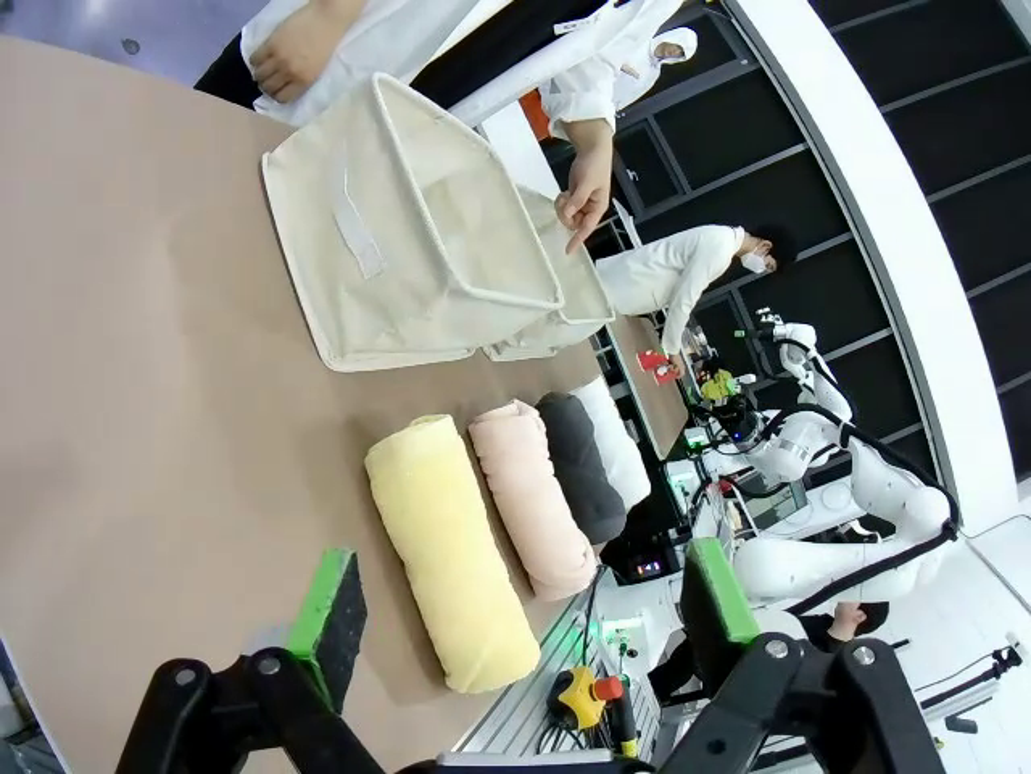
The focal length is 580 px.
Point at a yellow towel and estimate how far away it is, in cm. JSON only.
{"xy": [453, 553], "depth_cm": 42.4}
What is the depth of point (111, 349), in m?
0.28
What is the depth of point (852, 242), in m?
4.11
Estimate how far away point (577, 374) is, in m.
1.09
